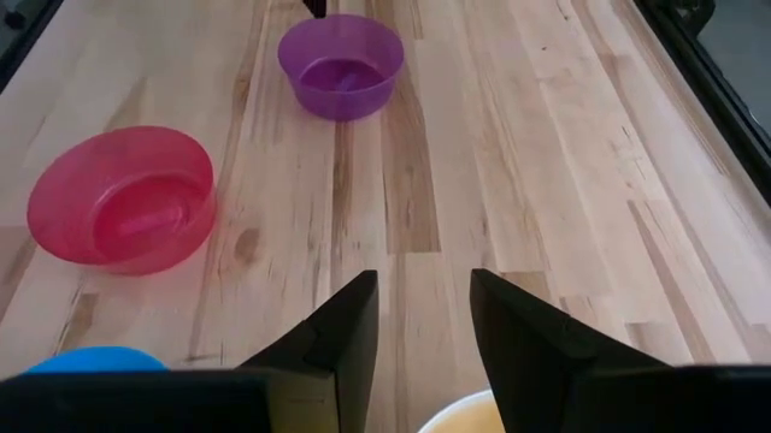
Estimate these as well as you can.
The horizontal direction the pink-red bowl @ (122, 208) must move in the image to reach the purple bowl @ (341, 52) is right.
Vertical direction in the photo, the purple bowl @ (341, 52) to the pink-red bowl @ (122, 208): down.
